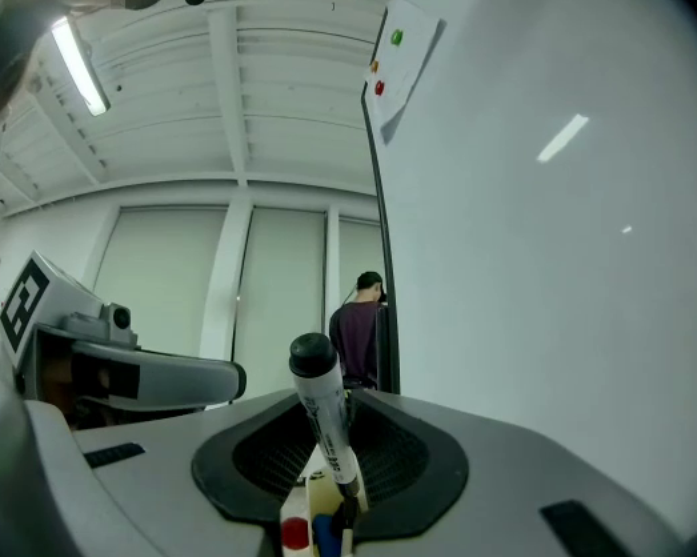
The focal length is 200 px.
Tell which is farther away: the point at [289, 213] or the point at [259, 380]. The point at [289, 213].
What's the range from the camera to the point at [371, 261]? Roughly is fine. 2.2 metres.
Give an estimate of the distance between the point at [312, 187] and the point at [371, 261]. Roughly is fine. 1.0 metres.
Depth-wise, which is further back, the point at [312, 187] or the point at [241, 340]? The point at [312, 187].
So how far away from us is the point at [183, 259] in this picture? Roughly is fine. 1.7 metres.
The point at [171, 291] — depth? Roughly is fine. 1.5 metres.
